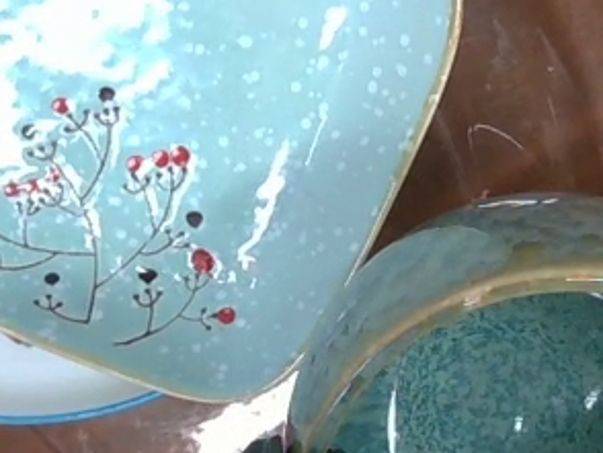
Tell me if the spot at [265, 203] is beyond 8.6 cm from the camera.
Answer: yes
Estimate how far from the lens the spot at [441, 449] is. Use a full sentence.
Answer: The spot at [441, 449] is at a depth of 18.4 cm.
The spot at [218, 44] or the spot at [505, 183], which one's closer? Use a full sentence.
Answer: Looking at the spot at [505, 183] and the spot at [218, 44], the camera sits closer to the spot at [218, 44].
